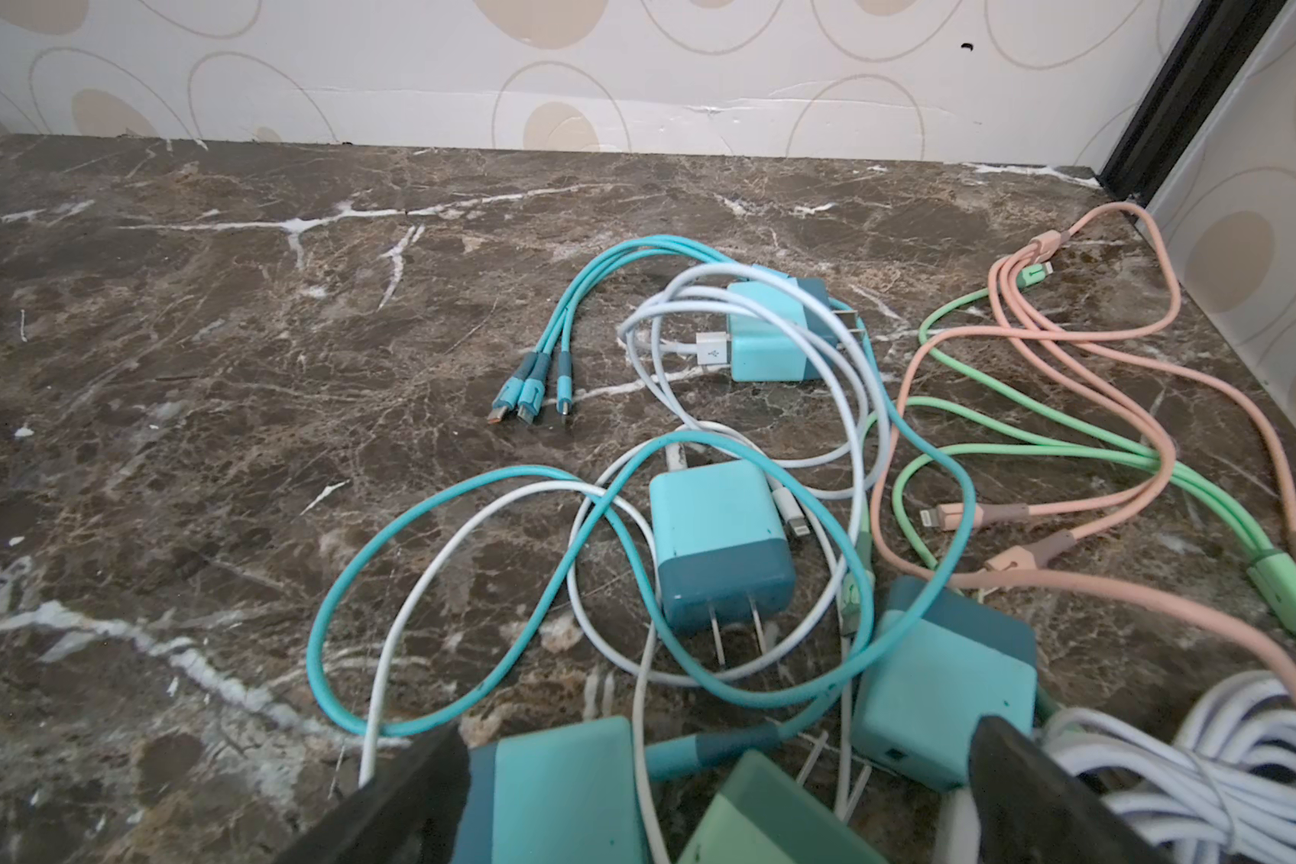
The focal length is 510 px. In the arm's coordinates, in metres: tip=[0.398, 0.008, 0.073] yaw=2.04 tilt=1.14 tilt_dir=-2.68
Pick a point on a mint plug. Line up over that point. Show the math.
Mint plug: pixel (772, 841)
Spot straight below the gripper: (716, 784)
Offset right in the picture ≈ 0.012 m
Offset up in the picture ≈ -0.011 m
Picture right, in the arm's axes = (cos(yaw), sin(yaw)) = (cos(2.04), sin(2.04)) = (-0.452, 0.892)
Picture up, in the arm's axes = (-sin(yaw), cos(yaw)) = (-0.892, -0.452)
Move = offset right × picture right + offset up × picture up = 0.012 × (-0.452, 0.892) + (-0.011) × (-0.892, -0.452) = (0.004, 0.016) m
Goal = tip + move = (0.398, 0.008) + (0.004, 0.016) = (0.402, 0.024) m
Distance to move = √(0.004² + 0.016²) = 0.016 m
Lined up already (within 0.02 m)? 0.016 < 0.02, so yes
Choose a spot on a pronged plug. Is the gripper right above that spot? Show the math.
Pronged plug: pixel (720, 547)
Spot straight below the gripper: (716, 784)
Offset right in the picture ≈ 0.000 m
Offset up in the picture ≈ 0.057 m
Picture right, in the arm's axes = (cos(yaw), sin(yaw)) = (cos(2.04), sin(2.04)) = (-0.452, 0.892)
Picture up, in the arm's axes = (-sin(yaw), cos(yaw)) = (-0.892, -0.452)
Move = offset right × picture right + offset up × picture up = 0.000 × (-0.452, 0.892) + 0.057 × (-0.892, -0.452) = (-0.051, -0.026) m
Goal = tip + move = (0.398, 0.008) + (-0.051, -0.026) = (0.347, -0.018) m
Distance to move = √((-0.051)² + (-0.026)²) = 0.057 m
Lined up (within 0.02 m)? 0.057 ≥ 0.02, so no
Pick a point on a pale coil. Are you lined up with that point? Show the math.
Pale coil: pixel (1254, 771)
Spot straight below the gripper: (716, 784)
Offset right in the picture ≈ 0.152 m
Offset up in the picture ≈ 0.007 m
Picture right, in the arm's axes = (cos(yaw), sin(yaw)) = (cos(2.04), sin(2.04)) = (-0.452, 0.892)
Picture up, in the arm's axes = (-sin(yaw), cos(yaw)) = (-0.892, -0.452)
Move = offset right × picture right + offset up × picture up = 0.152 × (-0.452, 0.892) + 0.007 × (-0.892, -0.452) = (-0.075, 0.132) m
Goal = tip + move = (0.398, 0.008) + (-0.075, 0.132) = (0.323, 0.140) m
Distance to move = √((-0.075)² + 0.132²) = 0.152 m
Lined up (within 0.02 m)? 0.152 ≥ 0.02, so no
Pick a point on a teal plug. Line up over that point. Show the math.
Teal plug: pixel (564, 817)
Spot straight below the gripper: (716, 784)
Offset right in the picture ≈ -0.036 m
Offset up in the picture ≈ -0.007 m
Picture right, in the arm's axes = (cos(yaw), sin(yaw)) = (cos(2.04), sin(2.04)) = (-0.452, 0.892)
Picture up, in the arm's axes = (-sin(yaw), cos(yaw)) = (-0.892, -0.452)
Move = offset right × picture right + offset up × picture up = -0.036 × (-0.452, 0.892) + (-0.007) × (-0.892, -0.452) = (0.023, -0.029) m
Goal = tip + move = (0.398, 0.008) + (0.023, -0.029) = (0.421, -0.021) m
Distance to move = √(0.023² + (-0.029)²) = 0.037 m
Lined up already (within 0.02 m)? 0.037 ≥ 0.02, so no
